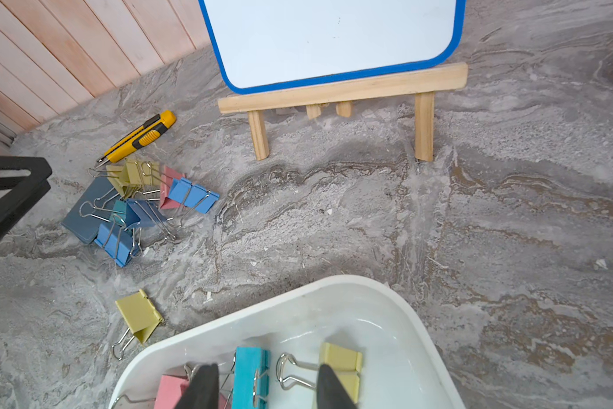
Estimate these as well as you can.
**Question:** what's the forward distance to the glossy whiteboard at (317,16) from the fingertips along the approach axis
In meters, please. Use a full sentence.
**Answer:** The forward distance from the fingertips along the tool axis to the glossy whiteboard at (317,16) is 0.228 meters.

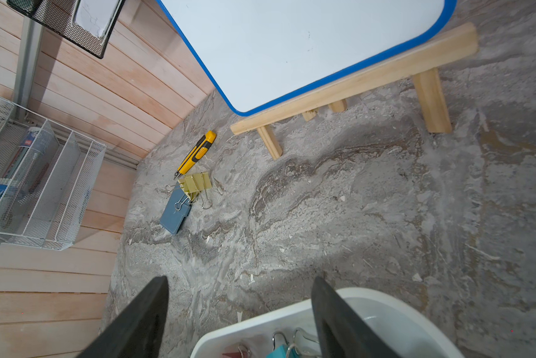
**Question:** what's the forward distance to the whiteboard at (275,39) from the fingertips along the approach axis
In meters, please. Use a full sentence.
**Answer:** The forward distance from the fingertips along the tool axis to the whiteboard at (275,39) is 0.167 meters.

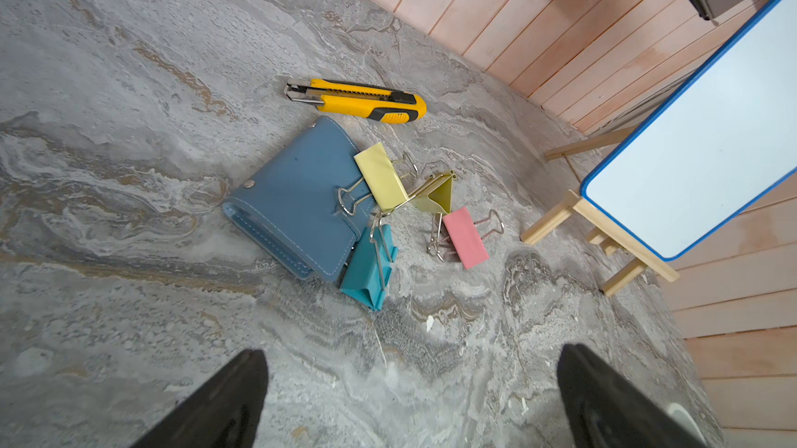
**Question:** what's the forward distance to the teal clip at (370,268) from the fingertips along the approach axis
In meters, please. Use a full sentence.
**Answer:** The forward distance from the fingertips along the tool axis to the teal clip at (370,268) is 0.102 meters.

